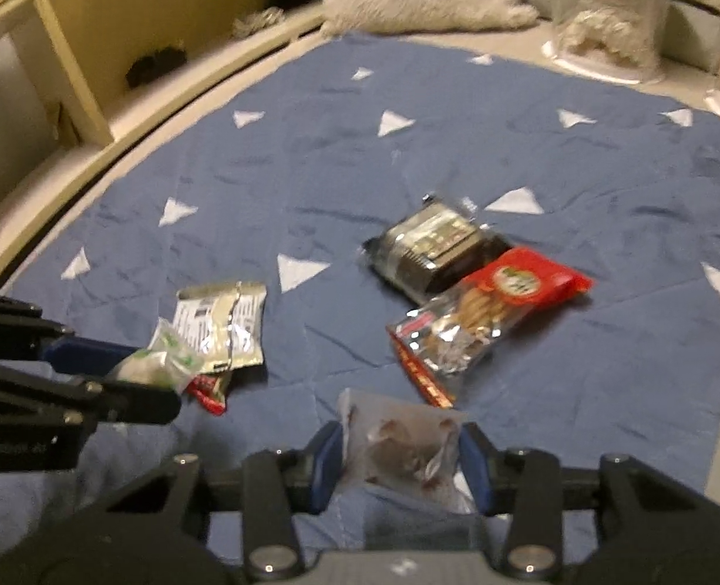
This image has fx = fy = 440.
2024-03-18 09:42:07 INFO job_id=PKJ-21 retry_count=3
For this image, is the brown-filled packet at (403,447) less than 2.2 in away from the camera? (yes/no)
no
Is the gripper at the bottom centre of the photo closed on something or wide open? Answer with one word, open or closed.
Closed
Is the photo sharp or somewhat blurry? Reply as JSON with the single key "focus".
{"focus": "somewhat blurry"}
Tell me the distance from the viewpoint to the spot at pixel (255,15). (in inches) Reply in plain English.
Maybe 26 in.
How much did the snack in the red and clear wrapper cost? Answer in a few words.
Can't tell from the photo.
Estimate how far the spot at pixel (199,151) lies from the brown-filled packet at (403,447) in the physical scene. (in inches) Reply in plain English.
approx 17 in
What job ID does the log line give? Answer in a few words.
The job ID is PKJ-21.
